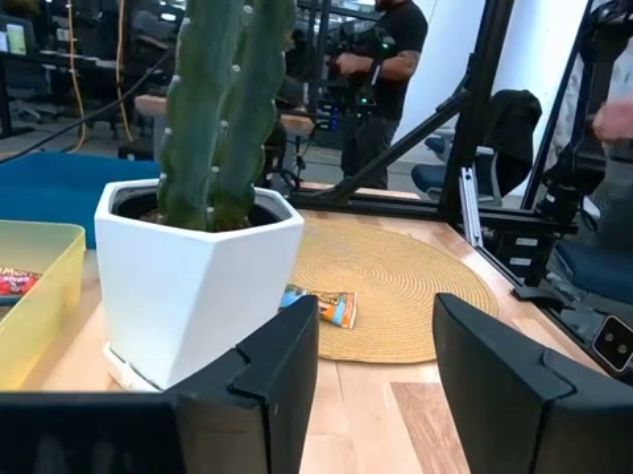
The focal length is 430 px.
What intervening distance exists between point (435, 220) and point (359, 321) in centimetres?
41.6

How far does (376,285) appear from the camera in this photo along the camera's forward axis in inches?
21.35

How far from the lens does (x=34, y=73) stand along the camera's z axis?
376.5 centimetres

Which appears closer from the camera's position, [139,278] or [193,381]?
[193,381]

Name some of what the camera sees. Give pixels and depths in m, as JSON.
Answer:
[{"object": "table", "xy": [384, 382], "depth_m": 0.377}]

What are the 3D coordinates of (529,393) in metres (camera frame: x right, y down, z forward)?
(0.031, 0.023, 0.060)

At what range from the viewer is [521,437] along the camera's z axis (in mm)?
63

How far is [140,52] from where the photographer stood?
3.61m

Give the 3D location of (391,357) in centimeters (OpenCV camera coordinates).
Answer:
(7.2, 11.7, 40.9)

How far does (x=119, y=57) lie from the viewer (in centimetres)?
361.1

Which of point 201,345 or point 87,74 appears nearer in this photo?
point 201,345

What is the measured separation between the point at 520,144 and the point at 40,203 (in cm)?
256.8

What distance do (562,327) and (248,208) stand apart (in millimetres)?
409

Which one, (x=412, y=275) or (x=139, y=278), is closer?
(x=139, y=278)

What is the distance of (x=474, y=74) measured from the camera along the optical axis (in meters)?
0.72

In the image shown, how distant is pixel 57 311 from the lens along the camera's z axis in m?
0.38

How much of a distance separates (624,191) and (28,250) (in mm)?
2400

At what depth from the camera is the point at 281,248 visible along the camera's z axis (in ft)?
0.99
